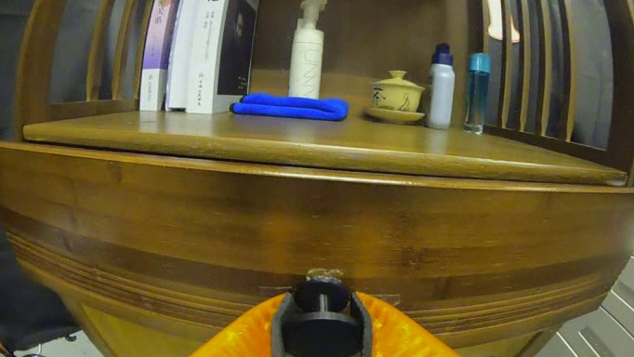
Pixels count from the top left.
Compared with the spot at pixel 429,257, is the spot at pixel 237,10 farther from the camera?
yes

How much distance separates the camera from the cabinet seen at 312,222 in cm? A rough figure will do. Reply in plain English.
Relative to the camera, the cabinet seen at 312,222 sits at a depth of 15 cm.

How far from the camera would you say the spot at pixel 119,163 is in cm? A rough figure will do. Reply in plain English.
The estimated depth of the spot at pixel 119,163 from the camera is 14 cm.

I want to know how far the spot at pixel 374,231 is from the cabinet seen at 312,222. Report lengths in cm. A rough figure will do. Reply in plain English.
Measured in 3D, the distance from the spot at pixel 374,231 to the cabinet seen at 312,222 is 3 cm.

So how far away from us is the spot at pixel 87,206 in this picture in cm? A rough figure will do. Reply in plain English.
Along the camera's viewing axis, the spot at pixel 87,206 is 15 cm out.

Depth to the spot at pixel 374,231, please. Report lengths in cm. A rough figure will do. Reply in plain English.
The estimated depth of the spot at pixel 374,231 from the camera is 15 cm.

